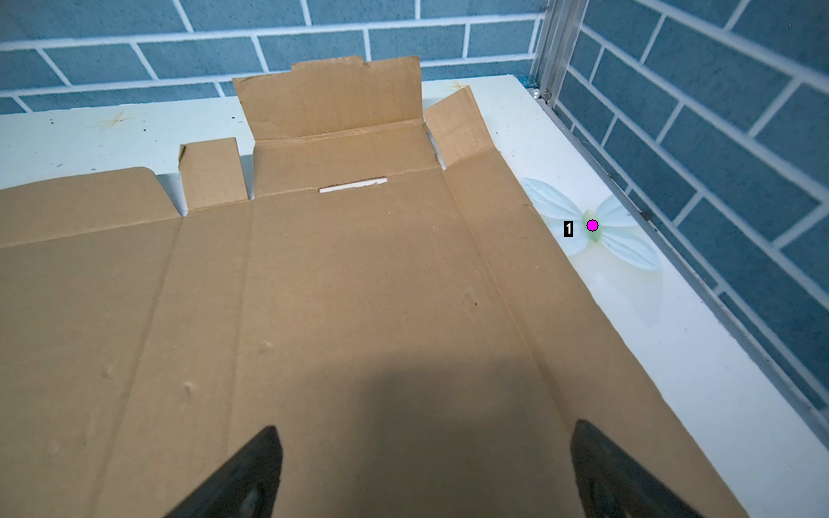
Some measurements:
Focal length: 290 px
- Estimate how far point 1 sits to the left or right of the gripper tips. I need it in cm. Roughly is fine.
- Best guess: 14 cm to the right.
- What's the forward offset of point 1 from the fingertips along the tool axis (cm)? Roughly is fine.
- About 16 cm along the axis.
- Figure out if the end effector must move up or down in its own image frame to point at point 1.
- Move the hand up.
